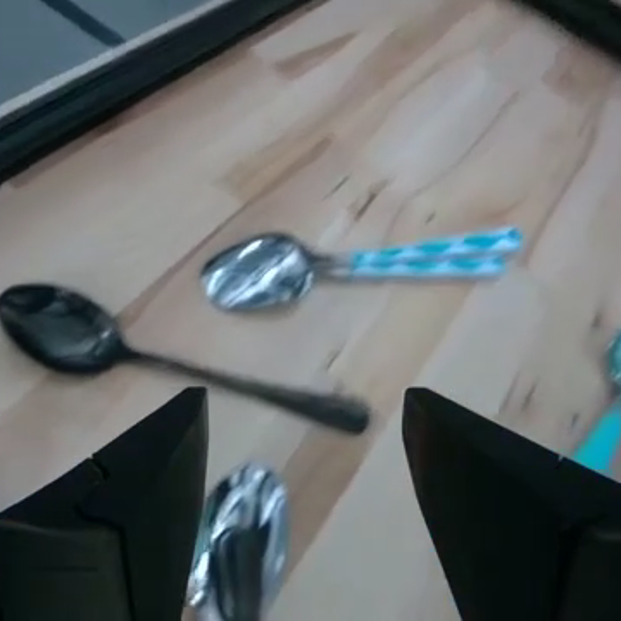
Query: If this image were projected onto a thin translucent screen, which side of the silver spoon seen at (242, 516) would the black spoon seen at (71, 328) seem to be on, right or left, to someone standing beside the projector?
Result: left
Query: For a loop over y counting up from 0 in top-left-origin pixel coordinates, which is reached first, the turquoise-handled spoon seen at (259, 273) or the silver spoon seen at (242, 516)?
Result: the turquoise-handled spoon
Query: If the arm must approach the silver spoon seen at (242, 516) from the side without crossing over the black spoon seen at (71, 328) in the image, should it come from the left or right?
Result: right
Query: If the robot collected items in top-down order as shown in the photo, which of the silver spoon seen at (242, 516) or the black spoon seen at (71, 328) would be collected earlier?
Result: the black spoon
